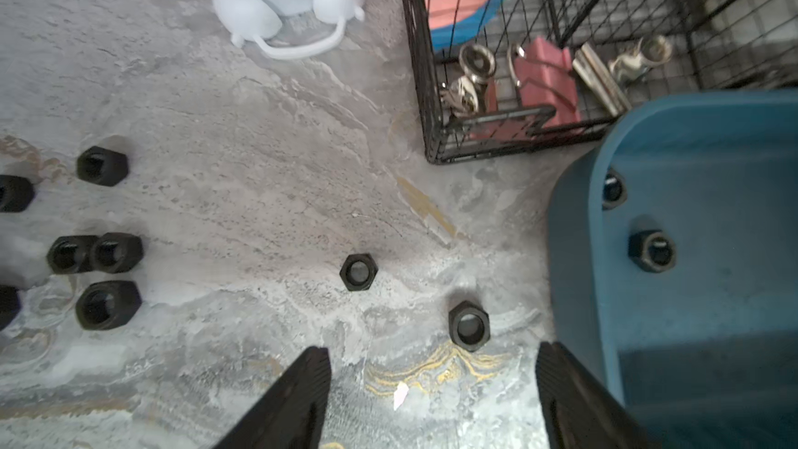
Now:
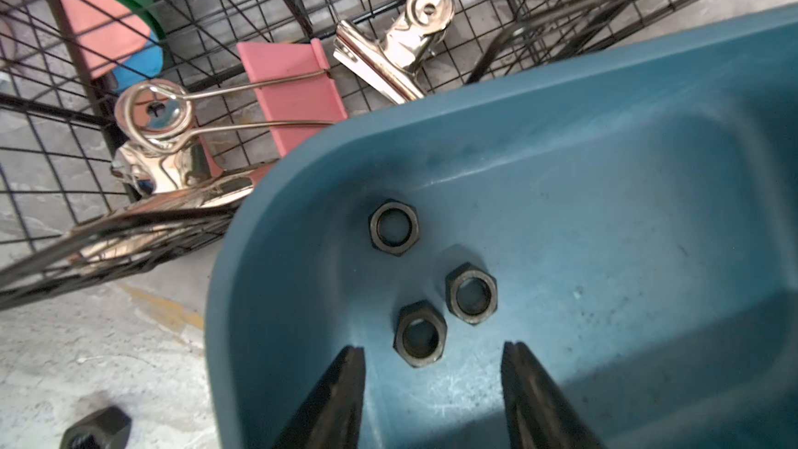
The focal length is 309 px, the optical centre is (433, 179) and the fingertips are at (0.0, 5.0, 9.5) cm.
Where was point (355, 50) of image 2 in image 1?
[589, 63]
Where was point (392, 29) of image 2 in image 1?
[622, 56]
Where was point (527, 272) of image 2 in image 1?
[690, 247]
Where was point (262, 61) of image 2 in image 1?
[546, 51]
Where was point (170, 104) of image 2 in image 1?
[485, 60]
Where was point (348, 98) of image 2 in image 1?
[576, 93]
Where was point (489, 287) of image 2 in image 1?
[671, 248]
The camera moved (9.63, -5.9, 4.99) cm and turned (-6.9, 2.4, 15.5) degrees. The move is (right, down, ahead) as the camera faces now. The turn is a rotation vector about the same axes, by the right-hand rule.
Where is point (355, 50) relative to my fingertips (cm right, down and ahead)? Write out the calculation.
Match in image 1: (589, 63)
Lens distortion: small
Without the rotation = (589, 63) rotated by (6.9, -2.4, -15.5) degrees = (539, -17)
Parallax in x = 539 - 355 = 184 px
Pixels from centre = 539 - 433 = 106 px
Depth = (focal length · move right - pixels from centre · move ahead) / parallax = (309 · 9.63 - 106 · 4.99) / 184 = (2975.67 - 528.94) / 184 = 2446.73 / 184 = 13.3 cm
Right of the camera ≈ -3.3 cm
Down from the camera ≈ -5.2 cm
From the fingertips = (right, down, depth) - fingertips = (-3.3, -5.2, 13.3) - (0.0, 5.0, 9.5) = (-3.3, -10.2, 3.8) cm
Is that point where the fingertips would close? no
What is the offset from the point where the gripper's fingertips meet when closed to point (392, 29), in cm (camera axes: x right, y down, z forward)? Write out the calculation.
Match in image 1: (622, 56)
Lens distortion: small
Without the rotation = (622, 56) rotated by (6.9, -2.4, -15.5) degrees = (571, -33)
Parallax in x = 571 - 392 = 179 px
Pixels from centre = 571 - 433 = 138 px
Depth = (focal length · move right - pixels from centre · move ahead) / parallax = (309 · 9.63 - 138 · 4.99) / 179 = (2975.67 - 688.62) / 179 = 2287.05 / 179 = 12.8 cm
Right of the camera ≈ -1.7 cm
Down from the camera ≈ -5.8 cm
From the fingertips = (right, down, depth) - fingertips = (-1.7, -5.8, 12.8) - (0.0, 5.0, 9.5) = (-1.7, -10.8, 3.3) cm
Is that point where the fingertips would close? no
